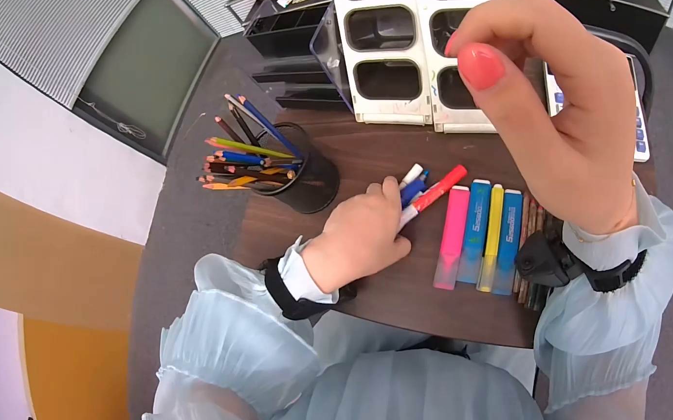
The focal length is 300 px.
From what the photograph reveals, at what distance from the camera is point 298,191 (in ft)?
1.276

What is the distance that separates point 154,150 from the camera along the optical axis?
160.2cm

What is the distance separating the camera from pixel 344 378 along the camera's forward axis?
11.36 inches

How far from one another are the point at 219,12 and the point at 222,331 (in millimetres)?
2158

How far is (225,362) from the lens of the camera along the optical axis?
24.2 cm

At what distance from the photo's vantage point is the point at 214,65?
1732 mm

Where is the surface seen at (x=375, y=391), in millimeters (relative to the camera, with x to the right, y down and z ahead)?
(37, 184, 259)

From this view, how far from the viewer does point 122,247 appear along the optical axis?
4.627 ft

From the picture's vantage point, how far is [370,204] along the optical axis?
293 mm

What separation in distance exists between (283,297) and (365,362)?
0.448 ft

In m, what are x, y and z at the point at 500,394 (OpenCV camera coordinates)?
(0.159, 0.189, 0.223)

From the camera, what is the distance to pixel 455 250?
31.1 centimetres

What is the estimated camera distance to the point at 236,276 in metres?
0.306

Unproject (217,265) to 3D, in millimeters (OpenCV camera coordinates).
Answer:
(-142, 68, 332)
